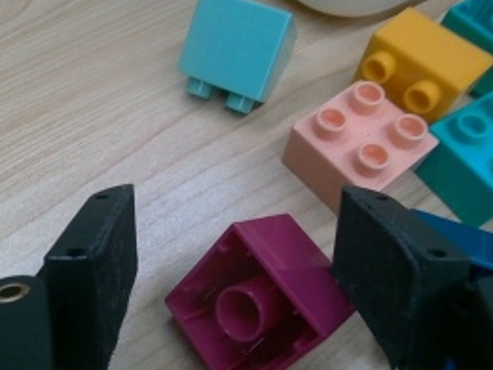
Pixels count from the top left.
Operator: If the robot picked up the magenta brick at (256, 302), would it need to carry it left or right to reach the pink brick at (357, 141)?
Robot: right
Operator: is the pink brick at (357, 141) more than 0.074 metres across
Write 1 for yes and 0 for no.
Robot: 0
Operator: Which horizontal direction does the pink brick at (357, 141) take toward the teal block at (239, 38) in this image, right or left?
Robot: left
Operator: The teal block at (239, 38) is the goal: which vertical direction on screen gets the pink brick at (357, 141) there?
Robot: up
